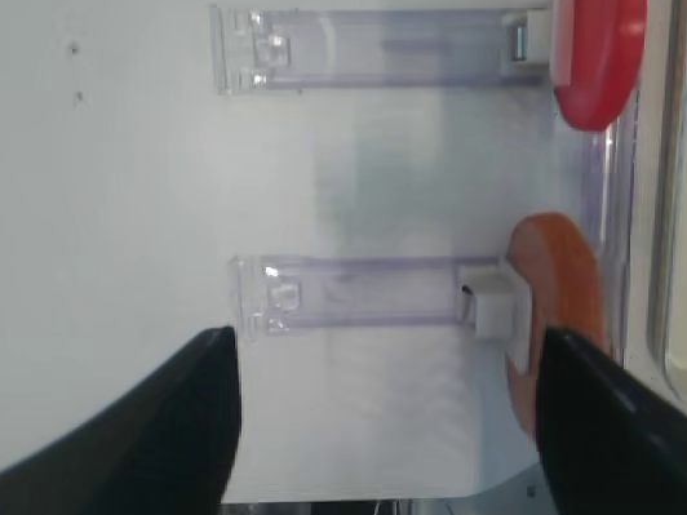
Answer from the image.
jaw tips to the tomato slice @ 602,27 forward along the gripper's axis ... 12.3 cm.
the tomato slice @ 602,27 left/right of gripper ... Right.
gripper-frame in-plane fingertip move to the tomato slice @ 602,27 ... Right by 7.5 cm, up by 4.8 cm.
